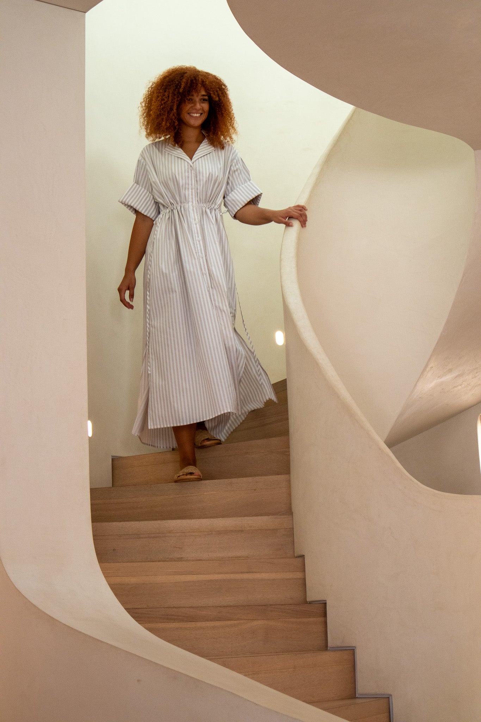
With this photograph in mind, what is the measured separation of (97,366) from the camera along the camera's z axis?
403 centimetres

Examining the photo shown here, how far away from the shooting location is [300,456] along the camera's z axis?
2816 mm

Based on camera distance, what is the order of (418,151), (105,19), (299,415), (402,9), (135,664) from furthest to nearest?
(105,19) > (418,151) > (299,415) > (402,9) > (135,664)

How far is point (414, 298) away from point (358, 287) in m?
0.28

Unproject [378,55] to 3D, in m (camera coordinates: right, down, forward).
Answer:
(0.38, -0.85, 2.03)

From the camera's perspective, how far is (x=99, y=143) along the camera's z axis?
428cm

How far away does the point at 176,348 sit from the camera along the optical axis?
3186 millimetres

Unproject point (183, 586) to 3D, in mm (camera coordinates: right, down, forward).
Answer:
(-194, 762, 2471)

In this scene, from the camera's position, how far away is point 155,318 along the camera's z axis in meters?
3.26

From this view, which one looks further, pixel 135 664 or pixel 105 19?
pixel 105 19

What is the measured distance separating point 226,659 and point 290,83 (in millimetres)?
3698

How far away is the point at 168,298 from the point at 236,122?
145 centimetres

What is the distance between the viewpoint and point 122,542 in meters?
2.77

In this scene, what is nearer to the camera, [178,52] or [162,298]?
[162,298]

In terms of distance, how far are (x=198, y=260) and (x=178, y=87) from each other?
2.73 ft

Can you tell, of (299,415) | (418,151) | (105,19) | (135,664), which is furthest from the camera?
(105,19)

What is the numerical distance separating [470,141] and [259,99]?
230 cm

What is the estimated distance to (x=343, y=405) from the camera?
8.71 feet

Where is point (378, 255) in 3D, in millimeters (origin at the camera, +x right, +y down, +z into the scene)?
(687, -523, 3635)

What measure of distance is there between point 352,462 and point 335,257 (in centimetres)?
133

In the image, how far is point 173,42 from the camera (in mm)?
4562

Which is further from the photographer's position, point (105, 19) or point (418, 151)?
point (105, 19)

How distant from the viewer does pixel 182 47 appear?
4.58 metres
